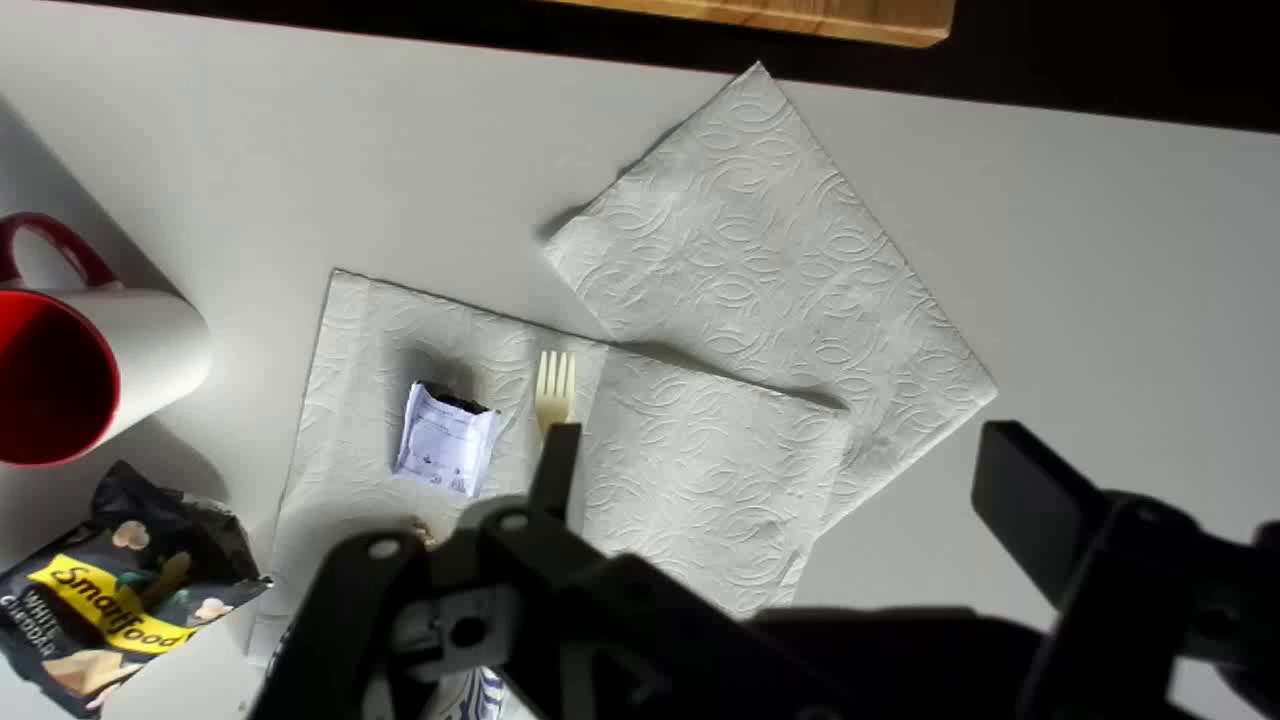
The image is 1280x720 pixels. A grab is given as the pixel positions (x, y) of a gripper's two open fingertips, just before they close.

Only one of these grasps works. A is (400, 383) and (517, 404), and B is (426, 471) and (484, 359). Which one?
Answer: A

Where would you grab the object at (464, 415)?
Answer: [[396, 408], [510, 435]]

